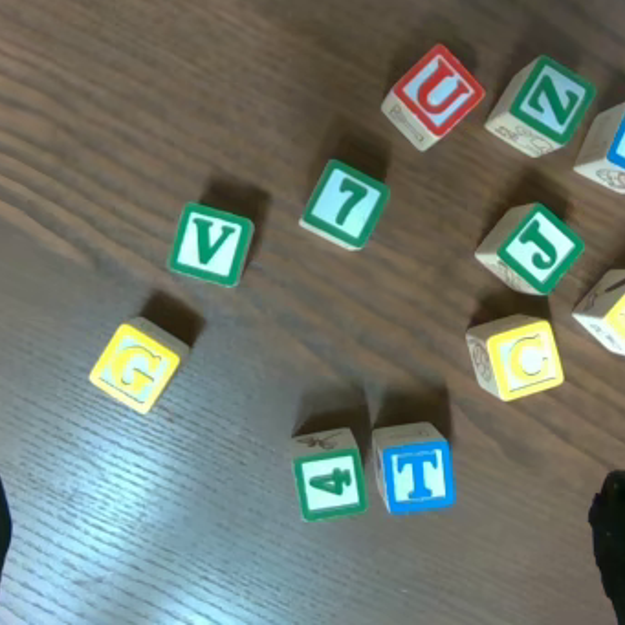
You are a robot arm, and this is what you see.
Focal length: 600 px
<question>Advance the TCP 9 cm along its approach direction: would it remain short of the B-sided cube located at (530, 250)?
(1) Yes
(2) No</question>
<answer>(1)</answer>
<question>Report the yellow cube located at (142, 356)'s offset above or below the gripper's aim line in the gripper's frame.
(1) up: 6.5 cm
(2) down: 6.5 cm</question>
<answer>(2)</answer>
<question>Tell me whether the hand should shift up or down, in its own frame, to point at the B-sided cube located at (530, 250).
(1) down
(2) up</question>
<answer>(1)</answer>
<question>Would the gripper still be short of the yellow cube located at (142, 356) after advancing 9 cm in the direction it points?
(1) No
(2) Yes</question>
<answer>(2)</answer>
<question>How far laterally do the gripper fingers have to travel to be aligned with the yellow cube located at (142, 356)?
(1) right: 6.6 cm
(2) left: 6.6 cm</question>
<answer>(2)</answer>
